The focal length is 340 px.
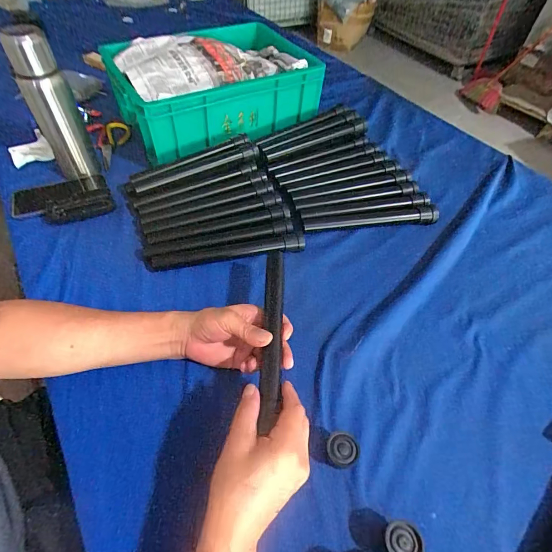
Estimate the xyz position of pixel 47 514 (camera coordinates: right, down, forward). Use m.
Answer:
(-0.256, 0.267, 0.380)

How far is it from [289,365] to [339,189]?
0.391 m

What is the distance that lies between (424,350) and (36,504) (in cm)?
50.9

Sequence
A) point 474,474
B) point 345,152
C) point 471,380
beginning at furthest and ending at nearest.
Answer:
point 345,152
point 471,380
point 474,474

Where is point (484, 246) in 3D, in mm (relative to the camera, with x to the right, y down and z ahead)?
(361, -51, 598)

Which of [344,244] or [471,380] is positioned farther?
[344,244]

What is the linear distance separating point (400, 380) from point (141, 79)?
2.110 feet

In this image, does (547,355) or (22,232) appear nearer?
(547,355)

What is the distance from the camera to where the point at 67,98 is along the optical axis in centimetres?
56.0

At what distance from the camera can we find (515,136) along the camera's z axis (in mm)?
2105

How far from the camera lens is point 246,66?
26.80 inches

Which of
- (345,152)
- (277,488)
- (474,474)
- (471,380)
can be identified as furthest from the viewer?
(345,152)

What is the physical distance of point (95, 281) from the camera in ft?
1.809

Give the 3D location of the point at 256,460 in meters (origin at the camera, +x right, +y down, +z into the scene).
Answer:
(-0.017, 0.161, 0.298)

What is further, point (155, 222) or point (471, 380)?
point (155, 222)

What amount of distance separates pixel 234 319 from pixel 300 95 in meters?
0.547

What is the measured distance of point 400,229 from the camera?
61.5 cm

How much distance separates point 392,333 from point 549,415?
0.204 m

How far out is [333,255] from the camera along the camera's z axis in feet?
1.895

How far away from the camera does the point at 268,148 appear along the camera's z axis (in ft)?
2.245

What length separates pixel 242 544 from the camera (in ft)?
0.923

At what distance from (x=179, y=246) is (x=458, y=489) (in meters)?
0.485

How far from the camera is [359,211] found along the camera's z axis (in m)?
0.628
